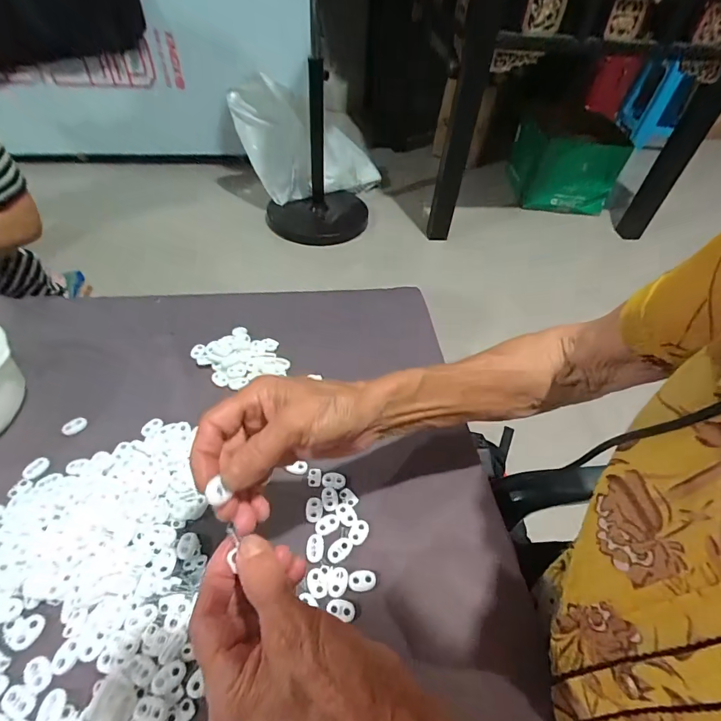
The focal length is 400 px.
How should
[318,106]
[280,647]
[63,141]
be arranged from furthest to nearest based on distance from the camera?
[63,141] → [318,106] → [280,647]

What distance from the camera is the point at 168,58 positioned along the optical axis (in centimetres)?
150.4

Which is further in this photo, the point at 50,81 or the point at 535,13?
the point at 50,81

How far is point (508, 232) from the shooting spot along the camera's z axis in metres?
1.812

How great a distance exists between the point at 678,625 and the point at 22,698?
41.2cm

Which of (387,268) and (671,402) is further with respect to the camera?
(387,268)

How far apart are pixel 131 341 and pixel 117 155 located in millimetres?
1633

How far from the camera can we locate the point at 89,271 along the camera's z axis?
4.670 ft

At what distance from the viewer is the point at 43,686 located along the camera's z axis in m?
0.278

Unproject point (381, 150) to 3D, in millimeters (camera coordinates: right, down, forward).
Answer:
(105, -1028, 1985)

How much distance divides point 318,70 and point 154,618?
1455mm

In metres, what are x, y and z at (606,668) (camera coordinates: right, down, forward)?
(0.155, 0.193, 0.254)

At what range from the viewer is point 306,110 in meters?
1.396

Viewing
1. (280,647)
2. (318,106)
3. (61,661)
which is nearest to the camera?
(280,647)

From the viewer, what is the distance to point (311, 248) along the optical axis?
1.503 m

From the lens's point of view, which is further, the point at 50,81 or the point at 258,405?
the point at 50,81

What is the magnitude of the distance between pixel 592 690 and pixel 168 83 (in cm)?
202.8

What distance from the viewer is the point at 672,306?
25.2 centimetres

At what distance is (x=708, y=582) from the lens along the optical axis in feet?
0.669

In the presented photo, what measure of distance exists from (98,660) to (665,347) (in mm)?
443

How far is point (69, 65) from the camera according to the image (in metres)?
1.445

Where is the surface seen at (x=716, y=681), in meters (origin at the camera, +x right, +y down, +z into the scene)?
(0.171, 0.154, 0.194)

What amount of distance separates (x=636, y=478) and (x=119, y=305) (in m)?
0.582
